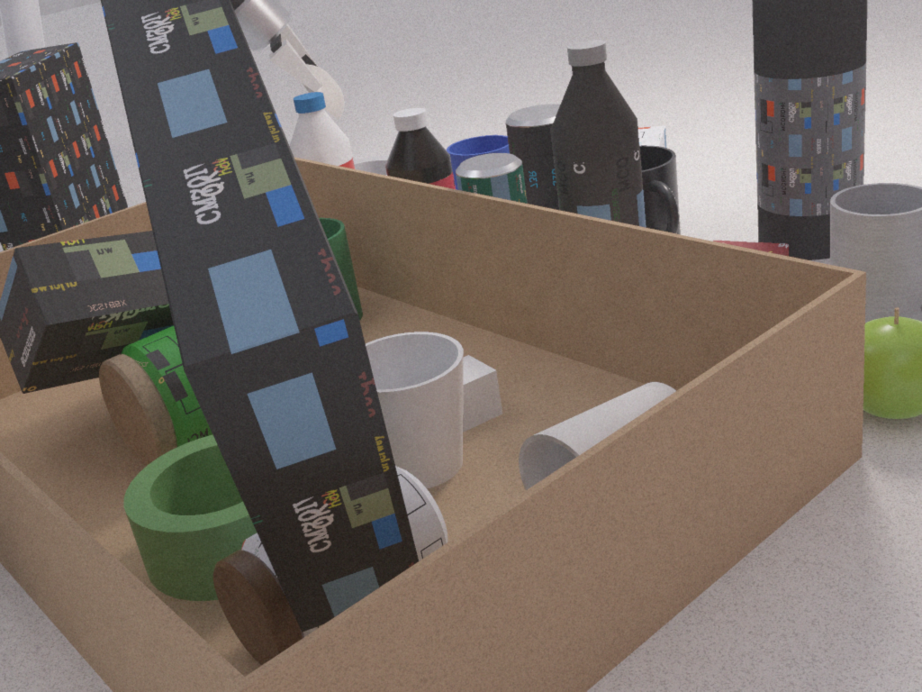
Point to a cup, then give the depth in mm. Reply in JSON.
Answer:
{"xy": [421, 406], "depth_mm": 619}

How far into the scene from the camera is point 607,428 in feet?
1.869

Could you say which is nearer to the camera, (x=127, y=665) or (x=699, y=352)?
(x=127, y=665)

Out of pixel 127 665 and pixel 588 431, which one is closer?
pixel 127 665

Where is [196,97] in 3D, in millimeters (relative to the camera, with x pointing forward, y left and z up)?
(446, 114, 107)

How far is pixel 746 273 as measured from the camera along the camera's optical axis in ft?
2.048

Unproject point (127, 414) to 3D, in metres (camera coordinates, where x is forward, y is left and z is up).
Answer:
(0.706, 0.227, -0.047)

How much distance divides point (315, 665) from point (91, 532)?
35.2cm

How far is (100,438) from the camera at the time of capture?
2.562ft

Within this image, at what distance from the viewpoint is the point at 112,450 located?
0.760 metres

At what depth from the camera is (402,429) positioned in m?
0.626

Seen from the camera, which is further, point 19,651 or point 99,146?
point 99,146

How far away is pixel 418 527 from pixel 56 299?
31.3 centimetres

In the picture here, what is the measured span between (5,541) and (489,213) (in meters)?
0.401

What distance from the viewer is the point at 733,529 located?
54.0 centimetres

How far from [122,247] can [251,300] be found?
1.359 feet

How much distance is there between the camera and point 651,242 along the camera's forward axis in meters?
0.673

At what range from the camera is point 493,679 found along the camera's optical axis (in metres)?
0.437
